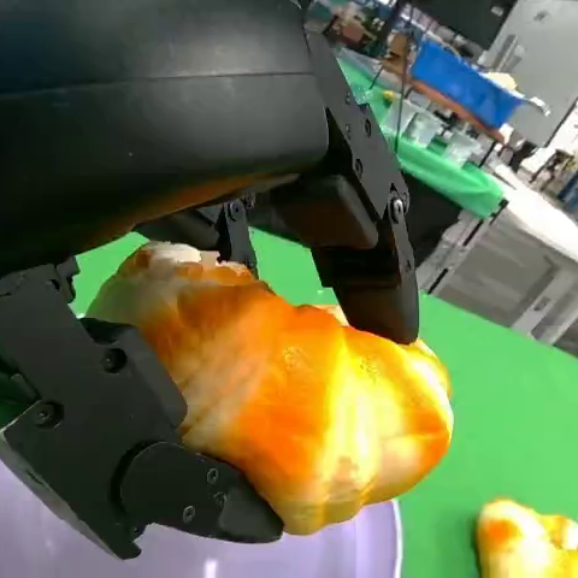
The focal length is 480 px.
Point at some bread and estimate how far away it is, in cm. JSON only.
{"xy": [522, 542], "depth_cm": 24.8}
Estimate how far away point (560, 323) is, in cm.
231.8
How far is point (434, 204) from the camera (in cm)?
96.9
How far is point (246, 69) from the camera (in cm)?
7.4
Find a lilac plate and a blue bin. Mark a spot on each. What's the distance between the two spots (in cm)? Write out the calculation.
Lilac plate: pixel (3, 535), depth ≈ 16.1 cm
Blue bin: pixel (436, 66), depth ≈ 94.3 cm
Gap across the image ≈ 61.9 cm
Depth gap = 94.3 - 16.1 = 78.2 cm
Straight-line distance = sqrt(gap across the image^2 + depth gap^2) = sqrt(61.9^2 + 78.2^2) = 99.7 cm
